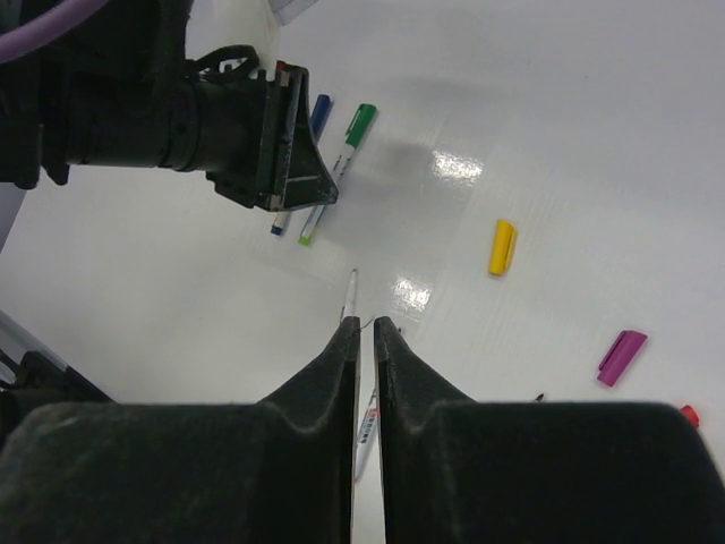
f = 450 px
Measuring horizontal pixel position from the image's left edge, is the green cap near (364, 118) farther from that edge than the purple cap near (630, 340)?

No.

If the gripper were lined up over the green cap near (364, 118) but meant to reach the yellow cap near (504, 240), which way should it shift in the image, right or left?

Right.

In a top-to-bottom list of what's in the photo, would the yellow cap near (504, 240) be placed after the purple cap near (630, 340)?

No.

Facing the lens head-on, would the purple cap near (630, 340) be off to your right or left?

Left.

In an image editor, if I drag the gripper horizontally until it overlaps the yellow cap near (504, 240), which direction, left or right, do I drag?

Right.

